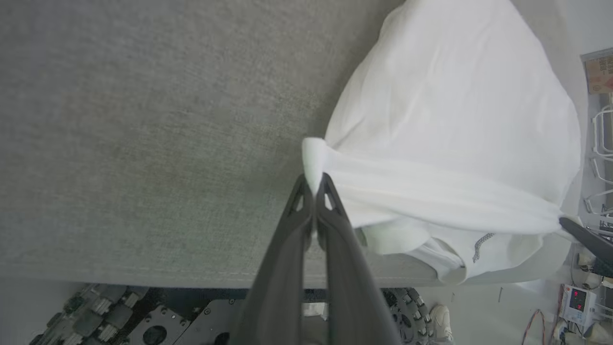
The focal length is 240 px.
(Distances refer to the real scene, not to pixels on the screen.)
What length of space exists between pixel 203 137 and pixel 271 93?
42 mm

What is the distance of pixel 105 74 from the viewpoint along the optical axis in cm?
9.5

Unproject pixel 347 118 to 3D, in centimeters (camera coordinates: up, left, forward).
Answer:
(2.8, -2.7, 14.7)

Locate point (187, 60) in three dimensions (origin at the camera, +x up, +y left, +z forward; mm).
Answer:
(48, 54, 109)

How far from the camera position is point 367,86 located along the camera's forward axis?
0.15m

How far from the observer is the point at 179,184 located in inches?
4.69

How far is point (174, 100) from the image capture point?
0.358 feet

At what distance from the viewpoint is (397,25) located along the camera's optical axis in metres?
0.15

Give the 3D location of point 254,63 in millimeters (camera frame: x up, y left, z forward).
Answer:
(52, 26, 123)

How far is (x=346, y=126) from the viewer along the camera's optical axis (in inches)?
5.83

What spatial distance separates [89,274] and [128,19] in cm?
12.2

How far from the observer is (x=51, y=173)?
0.318 feet

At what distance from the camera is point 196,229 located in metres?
0.13

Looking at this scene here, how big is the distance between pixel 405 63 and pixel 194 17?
0.417 feet

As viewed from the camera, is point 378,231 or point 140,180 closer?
point 140,180

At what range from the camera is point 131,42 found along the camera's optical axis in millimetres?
98

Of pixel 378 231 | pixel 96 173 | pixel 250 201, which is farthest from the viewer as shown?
pixel 378 231

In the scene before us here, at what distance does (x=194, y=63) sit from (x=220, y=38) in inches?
0.71

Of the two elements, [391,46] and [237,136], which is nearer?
[237,136]

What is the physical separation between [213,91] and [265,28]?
0.143 ft

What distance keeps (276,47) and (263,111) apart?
0.04 meters

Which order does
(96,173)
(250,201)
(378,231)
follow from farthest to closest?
(378,231), (250,201), (96,173)

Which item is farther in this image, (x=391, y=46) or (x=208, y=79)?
(x=391, y=46)
